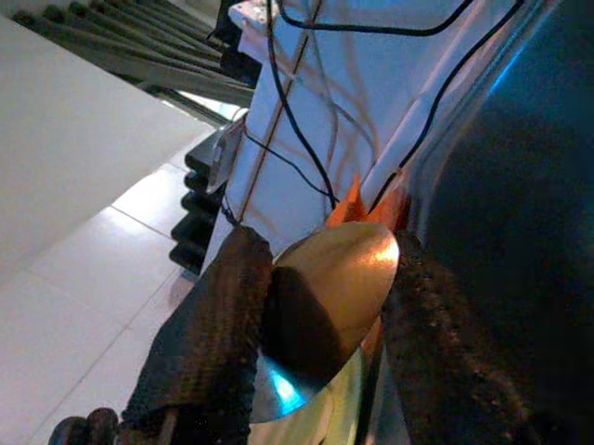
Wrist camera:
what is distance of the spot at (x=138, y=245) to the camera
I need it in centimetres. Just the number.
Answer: 105.2
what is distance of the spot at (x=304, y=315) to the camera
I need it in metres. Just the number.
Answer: 0.083
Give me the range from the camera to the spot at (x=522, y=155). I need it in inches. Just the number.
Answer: 14.2
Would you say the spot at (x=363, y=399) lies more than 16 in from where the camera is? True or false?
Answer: False.
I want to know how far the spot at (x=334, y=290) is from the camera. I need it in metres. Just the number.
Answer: 0.083
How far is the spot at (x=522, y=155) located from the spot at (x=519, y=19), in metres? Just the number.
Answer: 0.132
